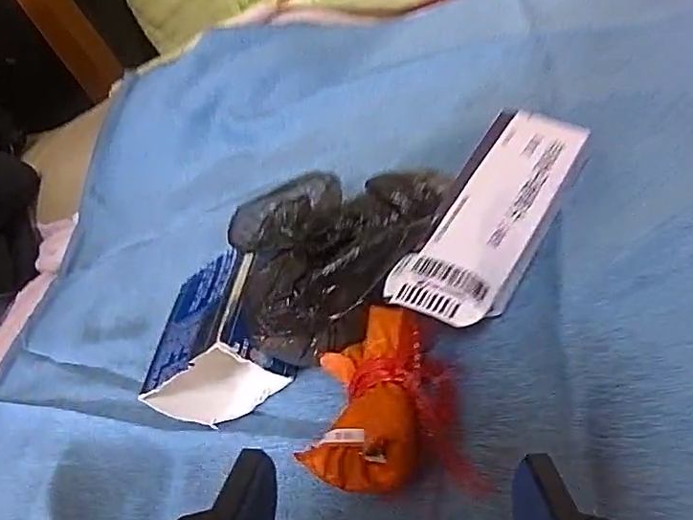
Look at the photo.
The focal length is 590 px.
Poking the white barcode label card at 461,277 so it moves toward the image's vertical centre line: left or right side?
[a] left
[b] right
b
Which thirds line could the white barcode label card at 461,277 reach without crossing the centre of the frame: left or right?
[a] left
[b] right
b
